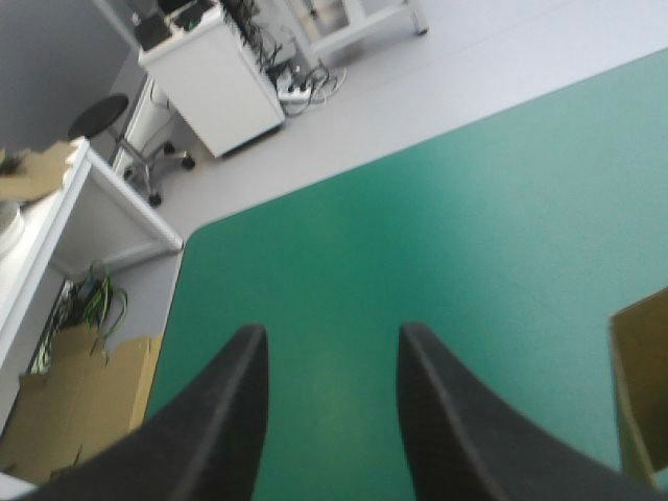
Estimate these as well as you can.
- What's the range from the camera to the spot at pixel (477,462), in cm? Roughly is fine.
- 7 centimeters.
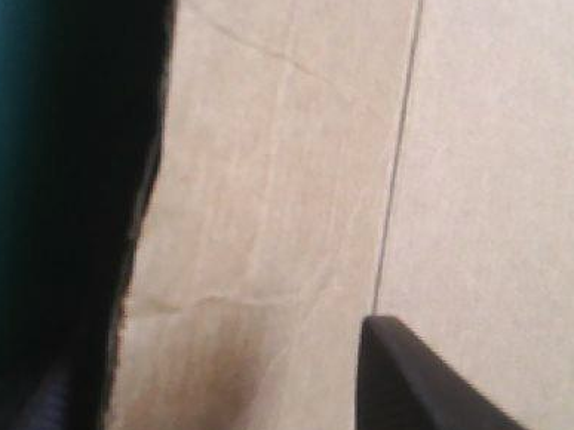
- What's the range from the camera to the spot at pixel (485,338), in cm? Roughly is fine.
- 22 centimeters.
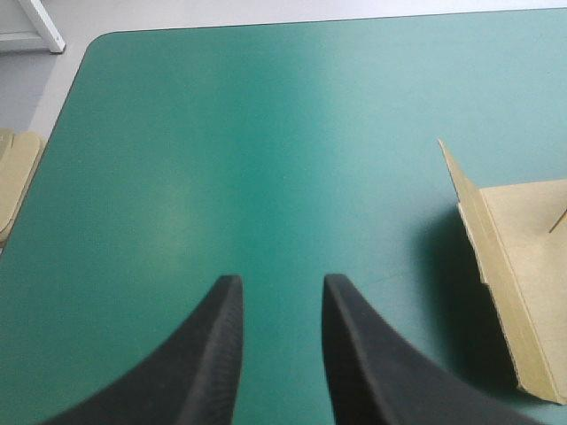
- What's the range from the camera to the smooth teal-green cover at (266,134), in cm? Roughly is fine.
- 46 centimeters.
